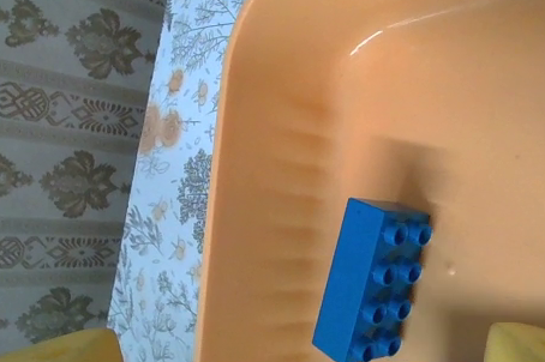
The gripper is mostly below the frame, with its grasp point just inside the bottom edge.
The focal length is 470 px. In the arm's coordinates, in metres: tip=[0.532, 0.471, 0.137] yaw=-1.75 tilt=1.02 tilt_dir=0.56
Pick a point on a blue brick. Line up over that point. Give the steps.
Blue brick: at (375, 271)
Going straight down, the gripper lands at: (524, 315)
Error right in the picture ≈ -0.041 m
Error up in the picture ≈ 0.016 m
Picture right, in the arm's axes = (cos(yaw), sin(yaw)) = (cos(-1.75), sin(-1.75)) = (-0.178, -0.984)
Picture up, in the arm's axes = (-sin(yaw), cos(yaw)) = (0.984, -0.178)
Move = error right × picture right + error up × picture up = -0.041 × (-0.178, -0.984) + 0.016 × (0.984, -0.178) = (0.023, 0.037) m
New position = tip + move = (0.532, 0.471) + (0.023, 0.037) = (0.555, 0.508) m
Distance to move = √(0.023² + 0.037²) = 0.044 m
Lined up already (within 0.02 m)? 0.044 ≥ 0.02, so no
